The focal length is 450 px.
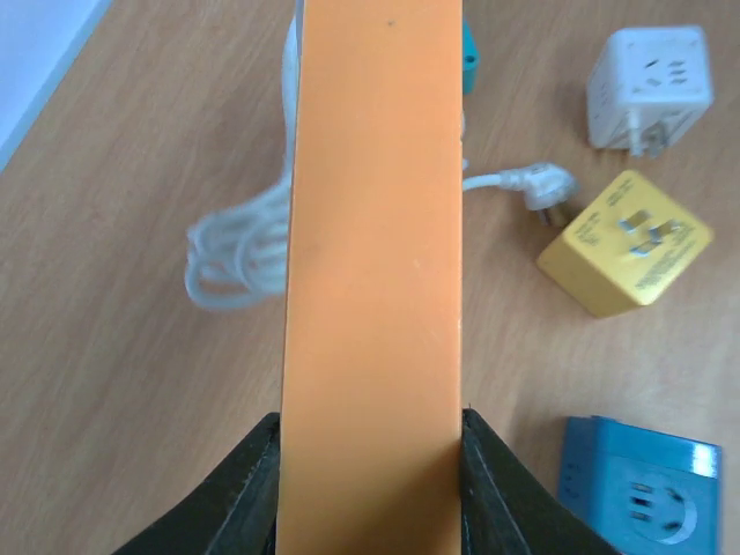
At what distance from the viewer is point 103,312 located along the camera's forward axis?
1.130 feet

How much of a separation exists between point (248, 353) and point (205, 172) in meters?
0.15

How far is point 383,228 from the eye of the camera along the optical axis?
8.2cm

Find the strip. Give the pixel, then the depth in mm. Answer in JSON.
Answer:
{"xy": [372, 266], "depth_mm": 81}

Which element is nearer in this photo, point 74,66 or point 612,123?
point 612,123

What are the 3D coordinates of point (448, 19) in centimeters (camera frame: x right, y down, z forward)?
(1.6, -5.0, 8.7)

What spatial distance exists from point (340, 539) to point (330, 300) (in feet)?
0.13

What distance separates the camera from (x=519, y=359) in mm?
295

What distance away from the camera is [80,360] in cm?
33.6

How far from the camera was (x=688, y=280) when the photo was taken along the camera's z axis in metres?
0.29

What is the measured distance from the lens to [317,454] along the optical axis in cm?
7.6

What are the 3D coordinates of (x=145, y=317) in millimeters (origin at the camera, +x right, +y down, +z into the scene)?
(-166, 33, 339)

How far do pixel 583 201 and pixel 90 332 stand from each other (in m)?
0.38

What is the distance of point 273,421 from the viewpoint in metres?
0.09

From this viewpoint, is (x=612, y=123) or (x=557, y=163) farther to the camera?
(x=557, y=163)

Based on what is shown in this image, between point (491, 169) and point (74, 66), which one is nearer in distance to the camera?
point (491, 169)

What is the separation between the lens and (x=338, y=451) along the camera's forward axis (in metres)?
0.08

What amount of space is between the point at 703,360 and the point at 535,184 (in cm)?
15.1
